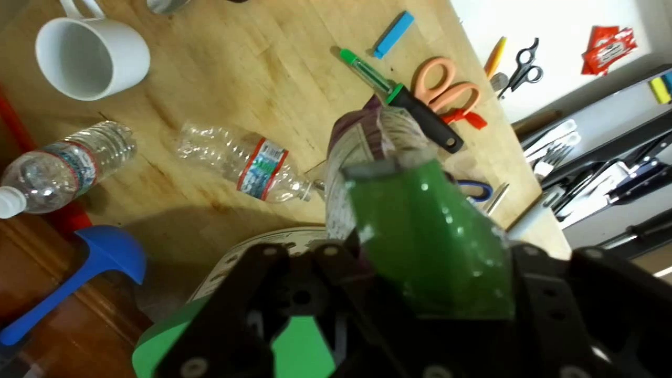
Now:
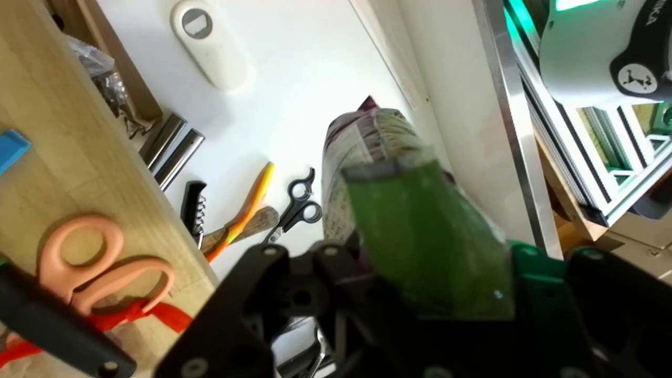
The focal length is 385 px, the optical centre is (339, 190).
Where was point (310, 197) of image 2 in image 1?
[533, 62]
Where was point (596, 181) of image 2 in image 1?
out of view
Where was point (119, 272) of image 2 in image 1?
[451, 91]
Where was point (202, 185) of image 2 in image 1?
hidden
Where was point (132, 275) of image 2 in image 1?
[457, 93]
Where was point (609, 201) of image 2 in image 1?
out of view
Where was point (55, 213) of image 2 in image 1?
[421, 58]
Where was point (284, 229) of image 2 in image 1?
[512, 89]
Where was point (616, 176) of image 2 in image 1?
out of view
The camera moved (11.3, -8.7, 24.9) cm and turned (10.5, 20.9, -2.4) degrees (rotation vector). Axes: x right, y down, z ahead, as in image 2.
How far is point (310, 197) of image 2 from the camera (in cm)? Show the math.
In image 1: (533, 62)
Lens distortion: small
Corrected for the turn = (533, 62) rotated by (-10.5, -20.9, 2.4) degrees = (377, 150)
Disparity in x = 377 - 310 = 67 px
Pixels from centre = 377 - 339 = 38 px
Depth = (focal length × move right - pixels from centre × move ahead) / disparity = (385 × 11.3 - 38 × 24.9) / 67 = (4350.5 - 946.2) / 67 = 3404.3 / 67 = 50.8 cm
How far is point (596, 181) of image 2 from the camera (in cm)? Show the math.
In image 1: out of view, so can't triangulate
Depth ≈ 57.2 cm
